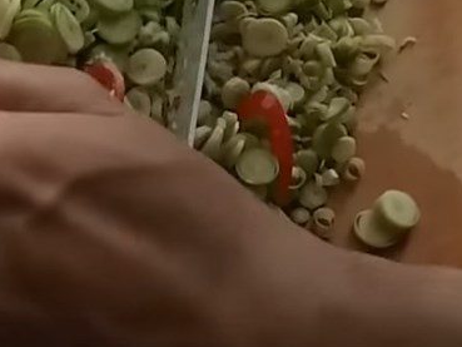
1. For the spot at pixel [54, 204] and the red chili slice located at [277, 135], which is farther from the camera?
The red chili slice located at [277, 135].
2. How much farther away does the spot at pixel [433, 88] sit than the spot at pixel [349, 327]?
Just about 169 mm.
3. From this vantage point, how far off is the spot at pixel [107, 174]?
Its depth is about 543 mm.
